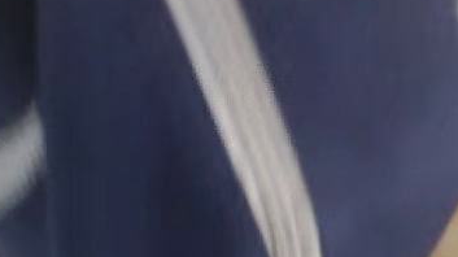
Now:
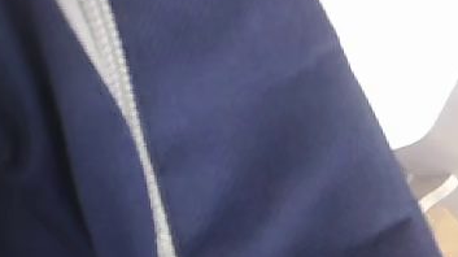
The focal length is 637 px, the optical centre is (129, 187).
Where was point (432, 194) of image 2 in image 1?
out of view
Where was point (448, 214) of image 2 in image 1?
out of view
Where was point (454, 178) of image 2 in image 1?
out of view
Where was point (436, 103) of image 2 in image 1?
out of view
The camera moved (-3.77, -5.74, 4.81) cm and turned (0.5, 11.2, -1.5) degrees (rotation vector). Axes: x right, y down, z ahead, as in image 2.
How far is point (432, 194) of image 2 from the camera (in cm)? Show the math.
Match in image 1: out of view, so can't triangulate
Depth ≈ 131.2 cm
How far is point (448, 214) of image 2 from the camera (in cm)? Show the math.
Match in image 1: out of view, so can't triangulate
Depth ≈ 142.5 cm
